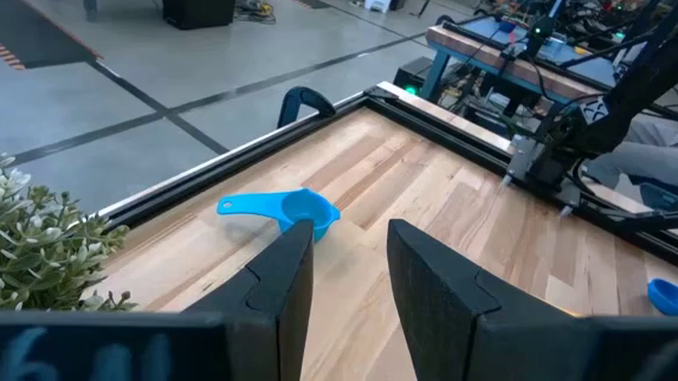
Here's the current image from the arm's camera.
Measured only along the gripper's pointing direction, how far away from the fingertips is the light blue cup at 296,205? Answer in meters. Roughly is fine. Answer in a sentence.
Along where the gripper points, the separation between its tips and the light blue cup at 296,205 is 0.32 meters.
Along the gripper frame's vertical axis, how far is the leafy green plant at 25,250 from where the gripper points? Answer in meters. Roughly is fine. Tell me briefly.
You'd move 0.02 meters down.
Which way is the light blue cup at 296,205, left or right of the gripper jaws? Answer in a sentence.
To center on the light blue cup at 296,205, the arm must translate left.
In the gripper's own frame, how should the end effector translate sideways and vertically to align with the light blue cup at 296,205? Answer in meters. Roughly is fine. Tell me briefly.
Go 0.04 meters left and 0.14 meters down.
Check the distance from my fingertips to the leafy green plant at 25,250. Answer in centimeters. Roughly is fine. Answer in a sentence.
The leafy green plant at 25,250 is located 13 centimeters from the end effector's fingertips.
